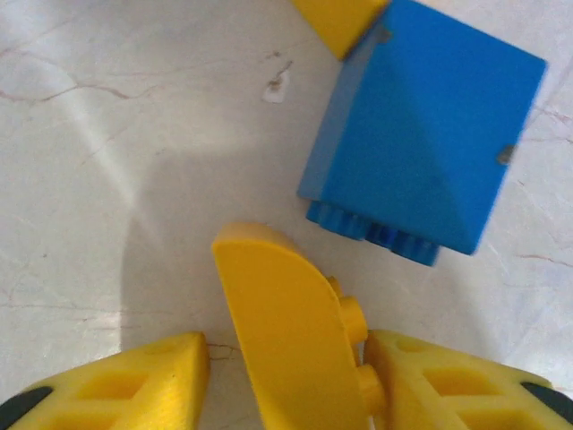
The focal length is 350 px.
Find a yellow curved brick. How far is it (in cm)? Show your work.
Position in the image: (282, 323)
Opposite edges: (239, 344), (361, 309)
Span in the image = √((361 - 239)² + (344 - 309)²) = 127 px
Physical span ≈ 2.5 cm
Distance from the camera = focal length · physical span / span in the image = 350 · 2.5 / 127 = 6.9 cm
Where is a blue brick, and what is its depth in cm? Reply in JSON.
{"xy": [421, 144], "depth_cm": 6.2}
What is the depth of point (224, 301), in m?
0.093
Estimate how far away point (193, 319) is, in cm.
9.2
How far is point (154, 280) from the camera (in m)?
0.090
